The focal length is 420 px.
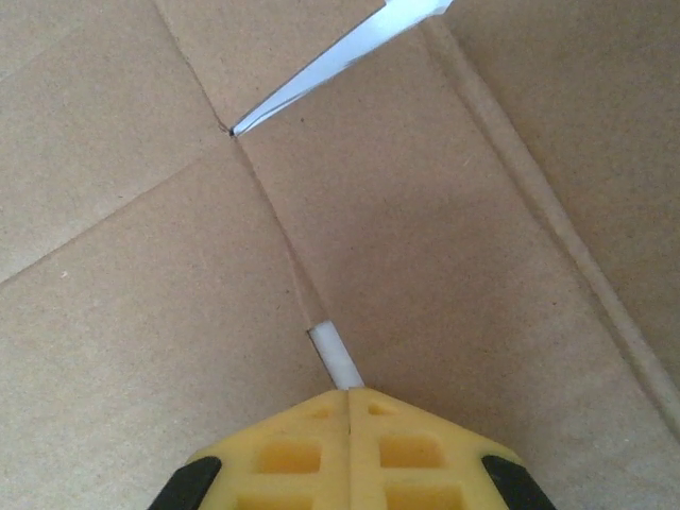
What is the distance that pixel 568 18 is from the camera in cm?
9.3

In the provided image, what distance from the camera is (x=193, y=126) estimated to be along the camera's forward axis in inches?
4.26

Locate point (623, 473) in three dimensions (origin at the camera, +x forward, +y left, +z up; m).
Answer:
(0.086, -0.058, -0.044)

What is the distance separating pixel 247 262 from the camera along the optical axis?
10.3 cm

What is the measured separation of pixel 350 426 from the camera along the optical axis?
73 millimetres

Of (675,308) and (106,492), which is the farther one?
(106,492)

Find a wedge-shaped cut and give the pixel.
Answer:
(340, 53)

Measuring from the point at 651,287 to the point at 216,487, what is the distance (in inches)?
3.58

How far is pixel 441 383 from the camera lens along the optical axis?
93mm

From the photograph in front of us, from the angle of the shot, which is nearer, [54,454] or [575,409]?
[575,409]

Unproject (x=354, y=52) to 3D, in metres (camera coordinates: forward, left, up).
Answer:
(0.102, -0.004, 0.050)

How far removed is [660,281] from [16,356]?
6.26 inches

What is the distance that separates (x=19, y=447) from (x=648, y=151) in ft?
0.558

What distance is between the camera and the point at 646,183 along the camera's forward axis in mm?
88

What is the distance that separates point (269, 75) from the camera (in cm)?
10.5

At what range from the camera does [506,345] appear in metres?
0.091

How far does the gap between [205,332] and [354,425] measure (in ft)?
0.159

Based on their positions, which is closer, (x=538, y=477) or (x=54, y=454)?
(x=538, y=477)
